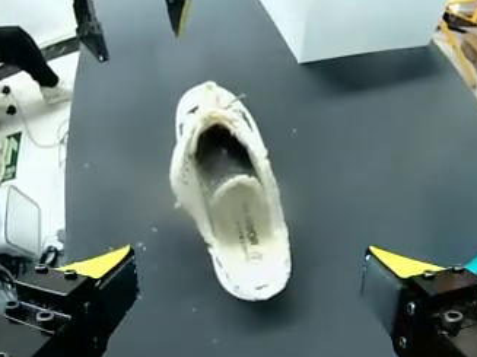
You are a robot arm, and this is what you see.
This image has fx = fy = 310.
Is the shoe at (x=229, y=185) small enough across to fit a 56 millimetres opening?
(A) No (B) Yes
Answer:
(A) No
